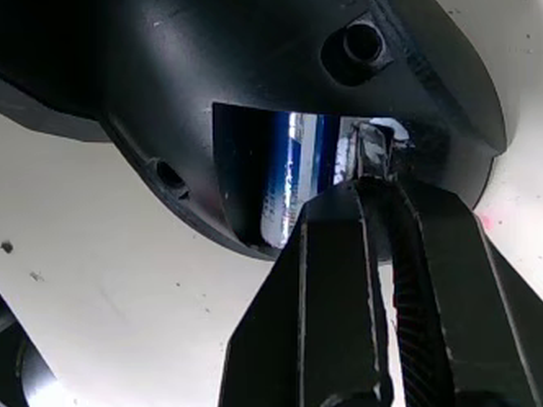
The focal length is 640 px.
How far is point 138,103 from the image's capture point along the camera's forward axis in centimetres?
10.2

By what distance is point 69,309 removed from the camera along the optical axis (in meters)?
0.173

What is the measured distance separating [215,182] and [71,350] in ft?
0.314

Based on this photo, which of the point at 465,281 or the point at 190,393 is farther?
the point at 190,393

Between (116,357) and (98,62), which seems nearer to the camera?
(98,62)

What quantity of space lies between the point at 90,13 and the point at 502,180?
76 mm

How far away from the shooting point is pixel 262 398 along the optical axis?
0.204 feet

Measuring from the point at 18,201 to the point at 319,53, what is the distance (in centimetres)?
10.5

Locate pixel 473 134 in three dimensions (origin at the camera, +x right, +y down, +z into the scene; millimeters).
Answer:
(32, -11, 99)

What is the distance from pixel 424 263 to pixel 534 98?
0.053 metres

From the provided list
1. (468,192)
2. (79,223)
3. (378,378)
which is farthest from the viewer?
(79,223)

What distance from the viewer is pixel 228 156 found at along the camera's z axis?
0.104 m

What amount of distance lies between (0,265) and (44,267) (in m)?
0.013

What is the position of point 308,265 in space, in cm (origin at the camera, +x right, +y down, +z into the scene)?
(0.4, 0.7, 7.6)

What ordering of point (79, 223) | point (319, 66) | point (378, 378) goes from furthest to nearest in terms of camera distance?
point (79, 223), point (319, 66), point (378, 378)

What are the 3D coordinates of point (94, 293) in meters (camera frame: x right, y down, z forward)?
(-0.045, 0.023, 0.168)

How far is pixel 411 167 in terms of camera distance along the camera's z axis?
0.105 m

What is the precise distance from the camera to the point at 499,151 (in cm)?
10.7

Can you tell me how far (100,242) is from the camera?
0.161m

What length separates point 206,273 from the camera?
0.154m

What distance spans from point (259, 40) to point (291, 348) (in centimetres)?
4.4

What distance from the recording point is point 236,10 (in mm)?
88

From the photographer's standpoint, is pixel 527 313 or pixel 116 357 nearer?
pixel 527 313
